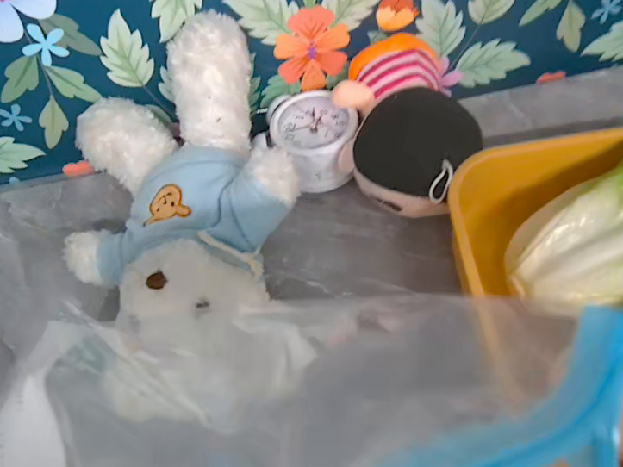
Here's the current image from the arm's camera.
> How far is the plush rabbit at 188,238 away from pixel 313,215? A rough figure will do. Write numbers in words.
one hundred fifty-eight millimetres
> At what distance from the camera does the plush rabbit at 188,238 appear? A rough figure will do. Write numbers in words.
four hundred three millimetres
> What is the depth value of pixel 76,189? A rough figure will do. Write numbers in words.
five hundred sixty-two millimetres
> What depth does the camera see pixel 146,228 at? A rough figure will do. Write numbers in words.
four hundred twenty-seven millimetres
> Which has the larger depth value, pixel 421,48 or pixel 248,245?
pixel 421,48
